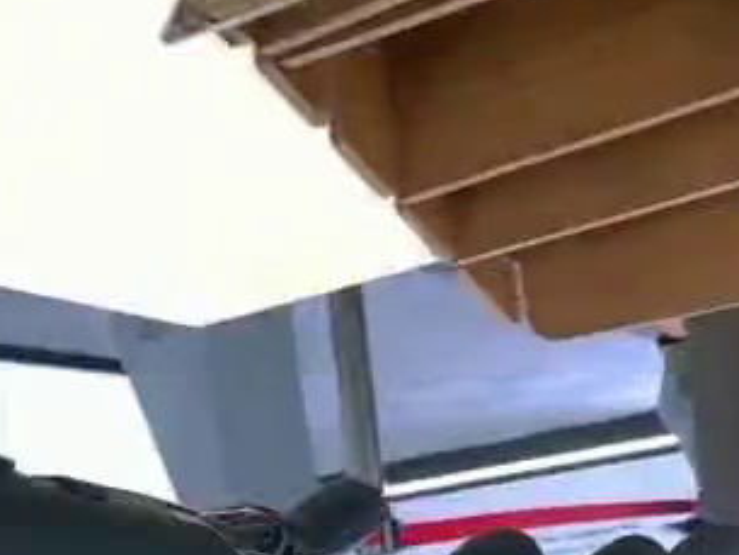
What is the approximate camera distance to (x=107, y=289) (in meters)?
0.672

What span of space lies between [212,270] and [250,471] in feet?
3.129

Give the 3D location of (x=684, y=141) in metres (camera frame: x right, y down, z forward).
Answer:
(0.073, -0.032, 0.236)

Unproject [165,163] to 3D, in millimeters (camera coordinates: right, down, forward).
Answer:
(-90, -52, 496)

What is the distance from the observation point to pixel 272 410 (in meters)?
1.622

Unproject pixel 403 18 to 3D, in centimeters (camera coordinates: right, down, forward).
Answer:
(0.7, -5.1, 20.9)

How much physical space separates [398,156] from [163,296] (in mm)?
466

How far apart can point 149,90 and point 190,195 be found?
117mm

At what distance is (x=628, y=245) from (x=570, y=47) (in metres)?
0.060

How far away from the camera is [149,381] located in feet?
5.385

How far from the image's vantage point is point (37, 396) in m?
3.616

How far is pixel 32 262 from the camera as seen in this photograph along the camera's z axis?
61.3 cm

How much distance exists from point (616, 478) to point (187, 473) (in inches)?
195.15

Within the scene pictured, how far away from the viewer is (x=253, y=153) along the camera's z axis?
49.7 centimetres

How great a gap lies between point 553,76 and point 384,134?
4.4 centimetres

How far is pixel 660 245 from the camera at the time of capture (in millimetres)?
264

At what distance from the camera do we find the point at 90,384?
375.8cm

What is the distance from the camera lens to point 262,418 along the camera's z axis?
5.256 feet
